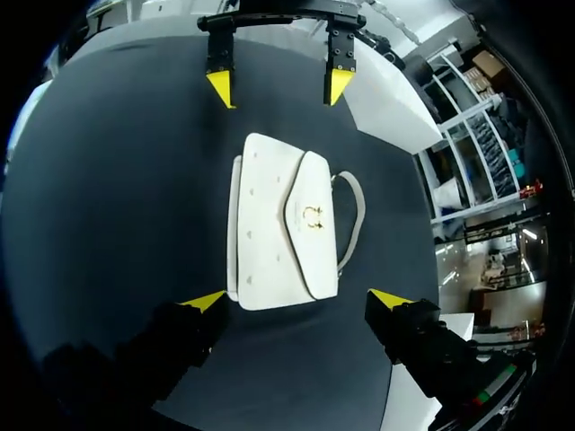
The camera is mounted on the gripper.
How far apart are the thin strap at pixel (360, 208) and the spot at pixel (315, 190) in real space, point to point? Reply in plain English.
The segment joining the thin strap at pixel (360, 208) and the spot at pixel (315, 190) has a length of 15.0 cm.
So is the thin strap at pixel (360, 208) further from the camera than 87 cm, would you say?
No
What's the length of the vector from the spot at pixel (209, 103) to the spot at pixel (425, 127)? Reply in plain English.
Going straight from the spot at pixel (209, 103) to the spot at pixel (425, 127) covers 54.5 cm.
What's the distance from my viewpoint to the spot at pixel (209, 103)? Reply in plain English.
Along the camera's viewing axis, the spot at pixel (209, 103) is 25.3 cm out.
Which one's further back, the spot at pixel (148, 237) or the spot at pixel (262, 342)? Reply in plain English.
Of the spot at pixel (148, 237) and the spot at pixel (262, 342), the one sitting further away is the spot at pixel (262, 342).
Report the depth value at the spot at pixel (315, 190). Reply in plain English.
Seen from the camera, the spot at pixel (315, 190) lies at a depth of 23.9 cm.
